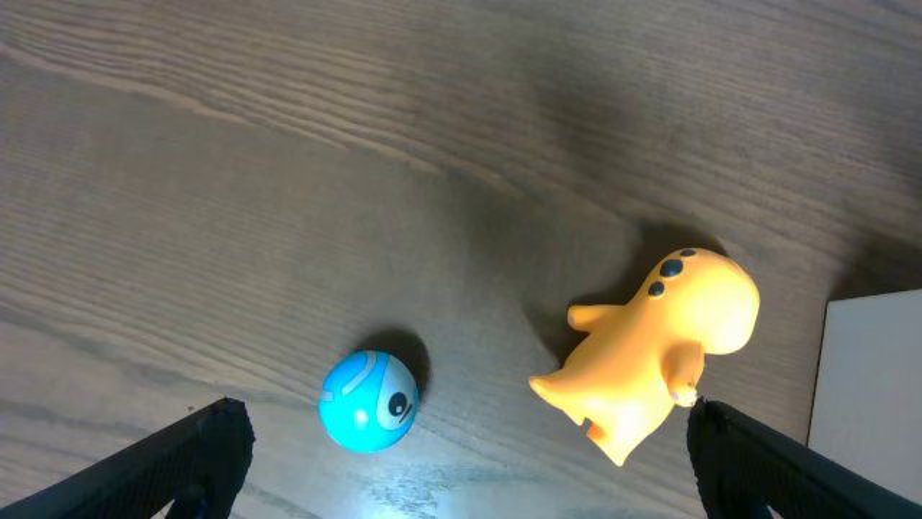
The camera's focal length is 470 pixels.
How wide does the blue ball at [369, 400] measure?
(a) 118 mm (b) 57 mm
=> b
Estimate how far from the lens the blue ball at [369, 400] is.
(a) 261 mm (b) 134 mm
=> a
Report the point-to-point distance between the blue ball at [369, 400] and the yellow dinosaur toy at [656, 346].
(a) 265 mm (b) 162 mm (c) 99 mm (d) 61 mm
=> b
